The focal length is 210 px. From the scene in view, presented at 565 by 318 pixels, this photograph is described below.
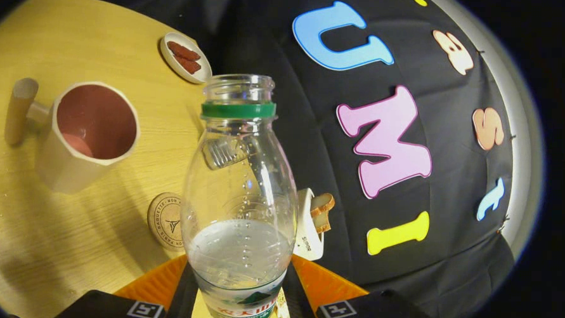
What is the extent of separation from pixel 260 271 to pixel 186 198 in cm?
5.6

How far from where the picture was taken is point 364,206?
66.9cm

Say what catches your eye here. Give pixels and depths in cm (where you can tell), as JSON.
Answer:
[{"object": "clear bottle", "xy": [239, 202]}, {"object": "small dish", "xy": [184, 58], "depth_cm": 47.5}, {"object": "round coaster", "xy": [166, 220], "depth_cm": 21.8}, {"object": "wooden worktop", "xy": [21, 234]}, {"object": "cream cup", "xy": [84, 138]}]

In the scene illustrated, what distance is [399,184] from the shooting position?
639mm

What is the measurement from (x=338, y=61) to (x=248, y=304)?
27.90 inches

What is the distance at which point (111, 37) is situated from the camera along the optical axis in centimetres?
25.4

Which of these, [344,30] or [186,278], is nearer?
[186,278]

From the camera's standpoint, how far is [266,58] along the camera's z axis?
0.620 m

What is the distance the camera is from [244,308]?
0.095m

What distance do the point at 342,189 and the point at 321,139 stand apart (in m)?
0.198

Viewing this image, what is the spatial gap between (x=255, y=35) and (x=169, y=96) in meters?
0.438

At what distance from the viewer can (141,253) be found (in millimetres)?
167

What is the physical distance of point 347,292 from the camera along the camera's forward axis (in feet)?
0.274

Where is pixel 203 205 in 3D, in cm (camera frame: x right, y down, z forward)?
(-3.4, 2.3, 8.3)

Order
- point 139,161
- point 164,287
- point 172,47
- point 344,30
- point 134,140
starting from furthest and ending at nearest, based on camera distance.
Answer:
point 344,30 > point 172,47 > point 139,161 > point 134,140 > point 164,287

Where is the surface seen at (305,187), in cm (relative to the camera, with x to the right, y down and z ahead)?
(7.9, 10.6, 67.8)

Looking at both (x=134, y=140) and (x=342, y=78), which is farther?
(x=342, y=78)

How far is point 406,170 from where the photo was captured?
0.627m
